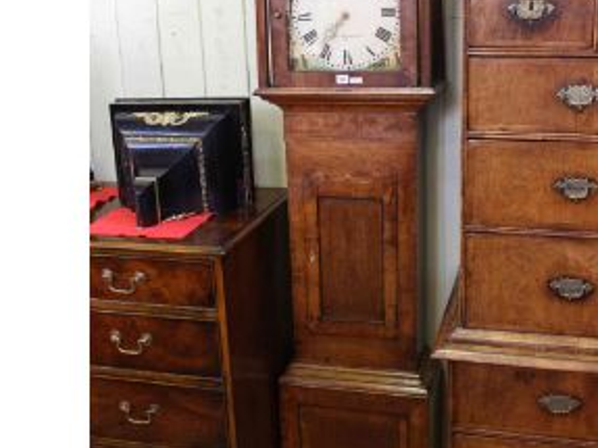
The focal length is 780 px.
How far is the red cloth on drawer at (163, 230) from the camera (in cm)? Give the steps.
Endpoints: (94, 219), (202, 225)
Physical span ≈ 26.2 cm
Apparent span = √((202 − 94)² + (225 − 219)²) = 108 px
Depth = focal length × physical span ÷ apparent span = 780 × 26.2 ÷ 108 = 189.2 cm
